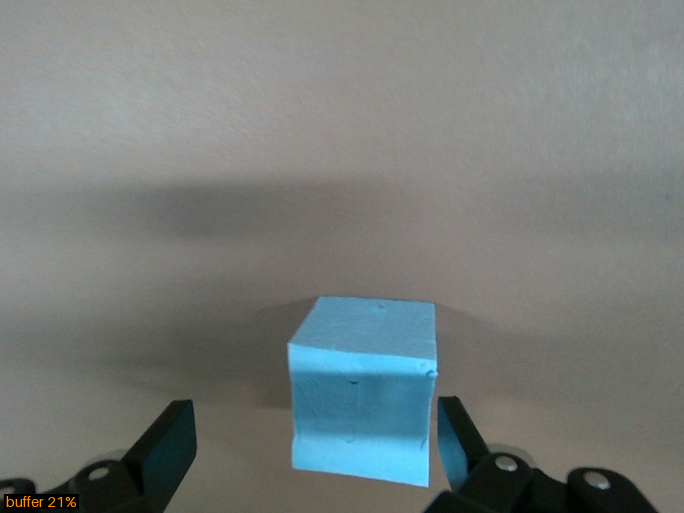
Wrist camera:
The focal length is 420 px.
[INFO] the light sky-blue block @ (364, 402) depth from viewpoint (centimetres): 16
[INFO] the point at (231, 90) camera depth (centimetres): 20
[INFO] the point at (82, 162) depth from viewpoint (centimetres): 22
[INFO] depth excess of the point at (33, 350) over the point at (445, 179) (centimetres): 7
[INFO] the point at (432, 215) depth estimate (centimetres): 20
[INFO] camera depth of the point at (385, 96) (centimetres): 19
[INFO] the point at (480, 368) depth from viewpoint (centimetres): 21
